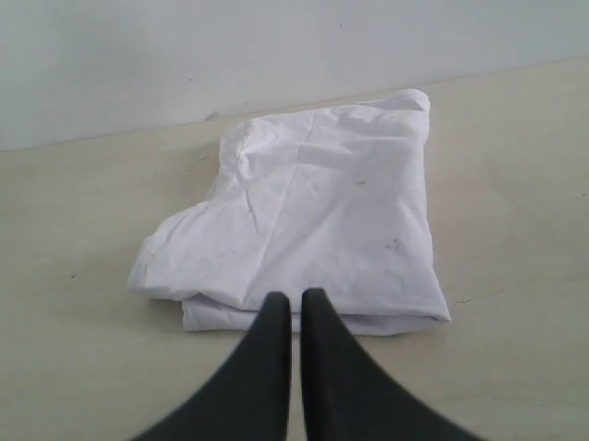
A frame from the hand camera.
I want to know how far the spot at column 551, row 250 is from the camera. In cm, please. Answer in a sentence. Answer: From the lens, the spot at column 551, row 250 is about 35.4 centimetres away.
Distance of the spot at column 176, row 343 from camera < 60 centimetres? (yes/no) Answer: Yes
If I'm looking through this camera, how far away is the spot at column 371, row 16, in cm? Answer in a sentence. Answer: The spot at column 371, row 16 has a depth from the camera of 58.7 centimetres.
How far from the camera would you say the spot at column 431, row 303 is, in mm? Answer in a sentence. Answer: From the viewpoint of this photo, the spot at column 431, row 303 is 302 millimetres away.
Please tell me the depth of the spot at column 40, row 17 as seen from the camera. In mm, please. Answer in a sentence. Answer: Measured from the camera, the spot at column 40, row 17 is 612 millimetres away.
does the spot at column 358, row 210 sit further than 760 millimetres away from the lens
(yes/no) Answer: No
